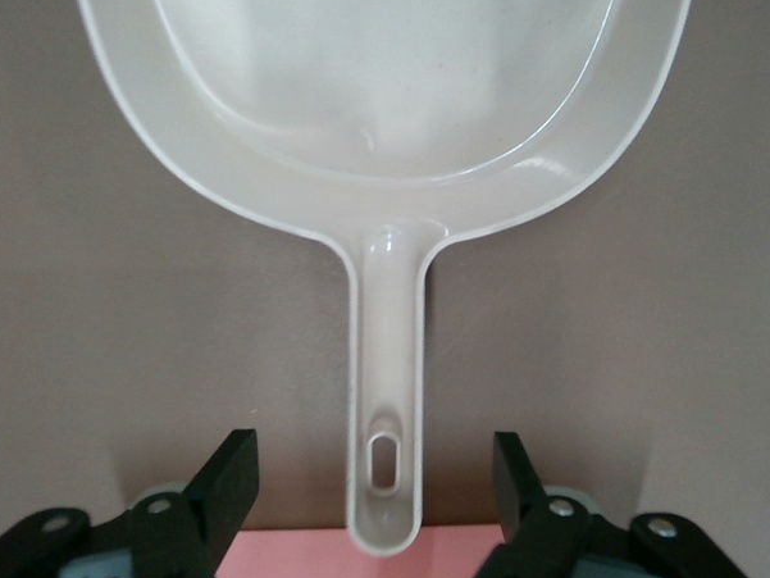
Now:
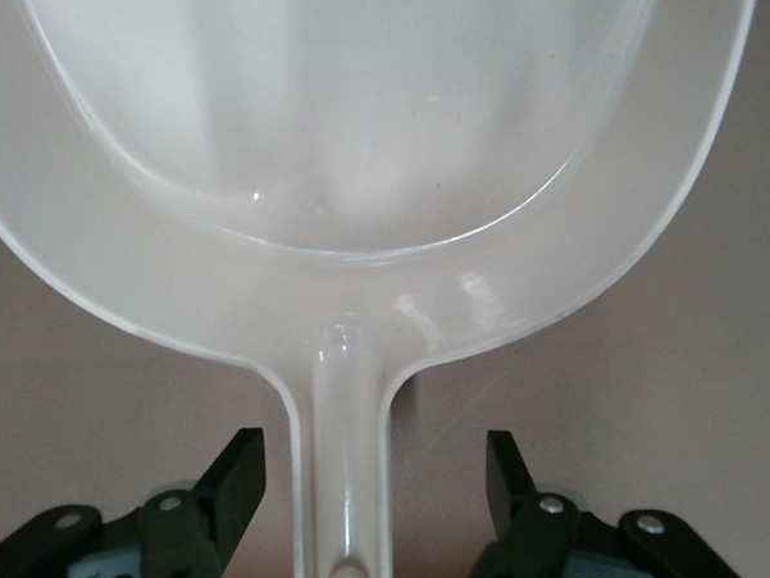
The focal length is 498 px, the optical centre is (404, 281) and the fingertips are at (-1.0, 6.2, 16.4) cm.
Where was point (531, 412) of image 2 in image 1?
[527, 325]
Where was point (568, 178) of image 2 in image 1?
[559, 121]
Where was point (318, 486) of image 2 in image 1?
[366, 343]
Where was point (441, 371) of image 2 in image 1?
[455, 286]
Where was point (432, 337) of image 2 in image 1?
[454, 225]
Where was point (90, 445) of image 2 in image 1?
[156, 342]
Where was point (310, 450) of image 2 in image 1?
[362, 309]
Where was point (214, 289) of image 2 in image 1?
[287, 194]
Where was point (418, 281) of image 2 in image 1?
[441, 195]
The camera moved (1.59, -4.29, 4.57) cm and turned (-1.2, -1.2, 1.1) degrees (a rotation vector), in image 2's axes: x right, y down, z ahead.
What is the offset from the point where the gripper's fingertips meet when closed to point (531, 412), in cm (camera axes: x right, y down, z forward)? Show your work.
Same point in image 1: (527, 325)
Lens distortion: small
Corrected for the turn = (527, 325) rotated by (1.2, 1.2, -1.1) degrees = (539, 312)
Shift in y = 312 - 412 = -100 px
Pixels from centre = 312 - 281 = 31 px
Depth = (focal length * move down - pixels from centre * move ahead) / shift = (498 * (-4.29) - 31 * 4.57) / (-100) = (-2136.42 - 141.67) / (-100) = -2278.09 / (-100) = 22.8 cm
Right of the camera = (x - centre x) * depth / focal length = (531 - 404) * 22.8 / 498 = 5.8 cm
Down from the camera = (y - centre y) * depth / focal length = (412 - 281) * 22.8 / 498 = 6.0 cm
From the fingertips = (right, down, depth) - fingertips = (5.8, 6.0, 22.8) - (-1.0, 6.2, 16.4) = (6.8, -0.2, 6.4) cm
Is that point where the fingertips would close? no
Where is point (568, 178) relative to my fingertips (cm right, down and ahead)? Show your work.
Same point in image 1: (559, 121)
Lens distortion: small
Corrected for the turn = (559, 121) rotated by (1.2, 1.2, -1.1) degrees = (568, 105)
Shift in y = 105 - 178 = -73 px
Pixels from centre = 105 - 281 = -176 px
Depth = (focal length * move down - pixels from centre * move ahead) / shift = (498 * (-4.29) - (-176) * 4.57) / (-73) = (-2136.42 - (-804.32)) / (-73) = -1332.1 / (-73) = 18.2 cm
Right of the camera = (x - centre x) * depth / focal length = (568 - 404) * 18.2 / 498 = 6.0 cm
Down from the camera = (y - centre y) * depth / focal length = (178 - 281) * 18.2 / 498 = -3.8 cm
From the fingertips = (right, down, depth) - fingertips = (6.0, -3.8, 18.2) - (-1.0, 6.2, 16.4) = (7.0, -10.0, 1.8) cm
Is that point where the fingertips would close? no
